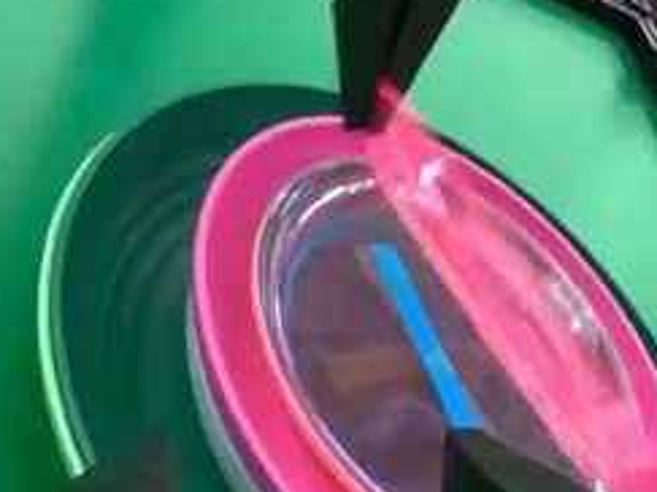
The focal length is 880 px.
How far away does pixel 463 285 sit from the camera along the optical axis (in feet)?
1.059

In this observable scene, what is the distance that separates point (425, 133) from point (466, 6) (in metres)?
0.288

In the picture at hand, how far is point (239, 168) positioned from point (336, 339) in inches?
2.43

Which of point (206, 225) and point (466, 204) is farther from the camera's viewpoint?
point (466, 204)

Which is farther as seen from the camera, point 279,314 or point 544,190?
point 544,190

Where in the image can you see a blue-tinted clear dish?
[401, 339]

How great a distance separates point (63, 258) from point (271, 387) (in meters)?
0.067

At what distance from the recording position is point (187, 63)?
39.5 cm

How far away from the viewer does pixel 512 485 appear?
8.8 cm

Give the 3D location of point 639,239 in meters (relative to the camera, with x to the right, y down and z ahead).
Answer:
(0.179, -0.002, 0.539)

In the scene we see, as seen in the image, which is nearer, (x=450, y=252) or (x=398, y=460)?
(x=398, y=460)

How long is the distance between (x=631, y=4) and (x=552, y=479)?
725 mm

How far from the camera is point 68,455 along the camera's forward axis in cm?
20.5

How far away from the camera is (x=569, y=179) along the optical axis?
537 millimetres

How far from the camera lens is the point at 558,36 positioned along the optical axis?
66.8cm

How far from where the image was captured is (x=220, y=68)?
40.7cm

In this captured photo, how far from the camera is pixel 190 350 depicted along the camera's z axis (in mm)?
240

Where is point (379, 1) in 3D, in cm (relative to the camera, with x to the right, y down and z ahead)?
(1.2, -6.0, 23.0)
